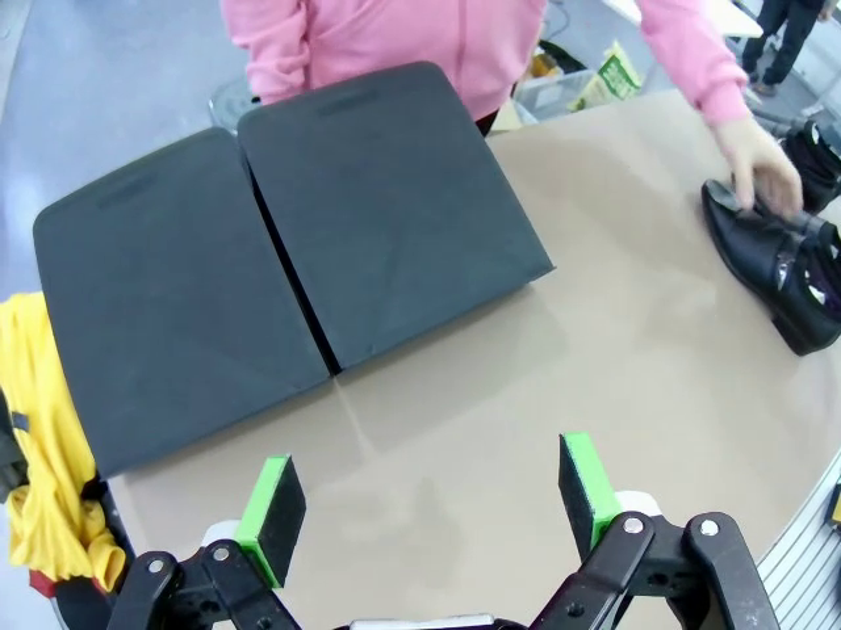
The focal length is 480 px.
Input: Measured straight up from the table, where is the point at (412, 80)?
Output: 119 mm.
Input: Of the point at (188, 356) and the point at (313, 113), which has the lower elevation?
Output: The point at (188, 356).
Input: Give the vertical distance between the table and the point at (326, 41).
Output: 111 mm.
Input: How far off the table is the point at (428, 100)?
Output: 111 mm.
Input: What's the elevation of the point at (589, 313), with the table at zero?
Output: 0 mm.
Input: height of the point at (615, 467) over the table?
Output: 0 mm.
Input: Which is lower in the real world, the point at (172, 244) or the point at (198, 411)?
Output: The point at (198, 411).
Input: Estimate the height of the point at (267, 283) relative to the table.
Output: 83 mm.
